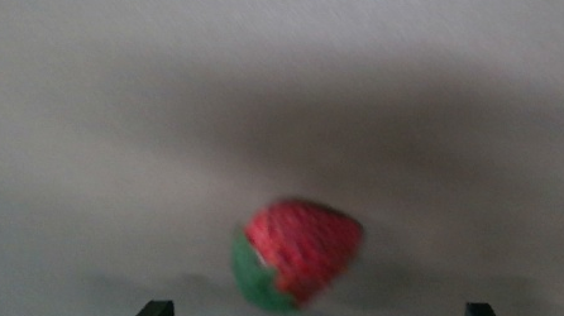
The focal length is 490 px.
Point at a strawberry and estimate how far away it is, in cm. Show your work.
Location: (295, 245)
Opposite edges: (245, 296), (332, 209)
Apparent size = √((332 - 245)² + (296 - 209)²) = 123 px
Actual size ≈ 3.6 cm
Depth = focal length × actual size / apparent size = 490 × 3.6 / 123 = 14.3 cm
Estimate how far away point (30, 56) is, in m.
0.15
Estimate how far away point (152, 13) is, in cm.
14.3
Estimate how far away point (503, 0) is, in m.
0.14
